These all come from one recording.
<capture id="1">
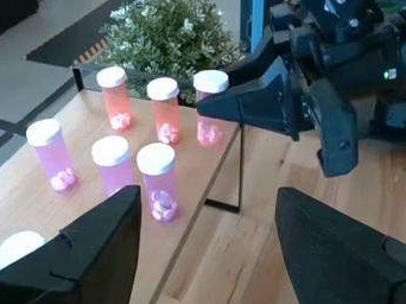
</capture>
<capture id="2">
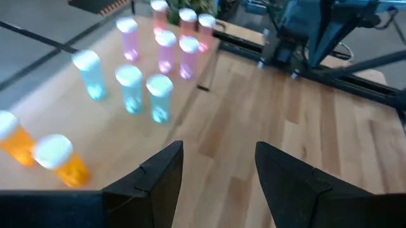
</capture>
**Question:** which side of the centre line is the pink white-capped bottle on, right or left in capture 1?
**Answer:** Left

